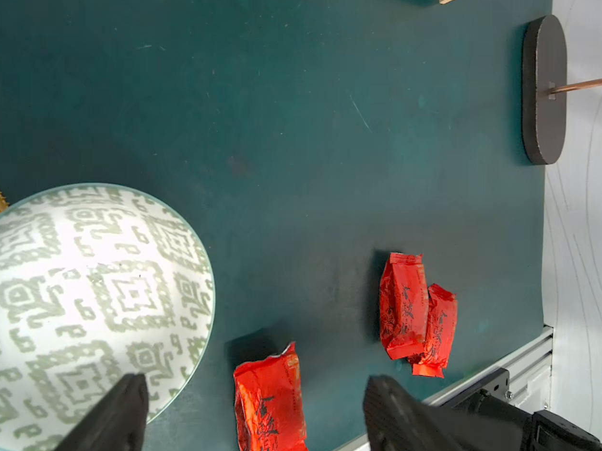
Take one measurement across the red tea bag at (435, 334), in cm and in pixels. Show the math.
True size: about 9.3 cm
Edges: (424, 375), (447, 291)
Apparent size = sqrt((447 - 424)^2 + (375 - 291)^2) = 87 px
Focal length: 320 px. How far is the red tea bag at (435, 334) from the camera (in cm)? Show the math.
Distance = focal length * true size / apparent size = 320 * 9.3 / 87 = 34.2 cm
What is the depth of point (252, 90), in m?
0.25
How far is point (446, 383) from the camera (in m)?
0.42
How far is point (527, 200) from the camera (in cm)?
52.5
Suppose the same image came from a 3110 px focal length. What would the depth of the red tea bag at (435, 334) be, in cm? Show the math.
Distance = focal length * true size / apparent size = 3110 * 9.3 / 87 = 332.4 cm
